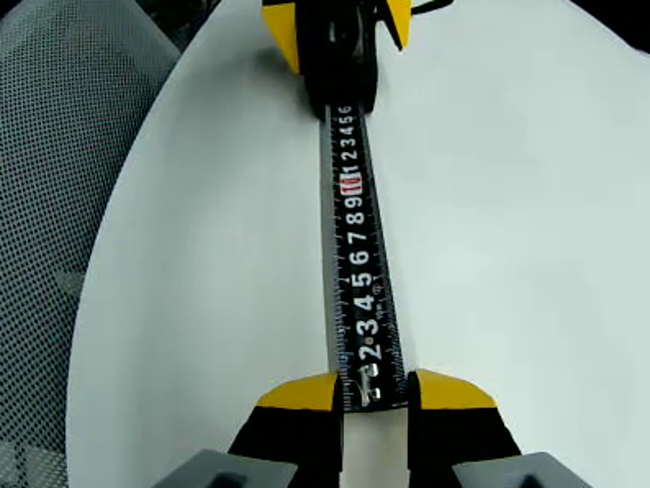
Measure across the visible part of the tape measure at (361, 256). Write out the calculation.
True span ≈ 2.3 cm
Edges: (330, 262), (385, 253)
Apparent span = sqrt((385 - 330)^2 + (262 - 253)^2) = 56 px
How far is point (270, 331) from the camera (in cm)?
13.8
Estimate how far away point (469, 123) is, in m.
0.210
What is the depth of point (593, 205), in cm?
17.2
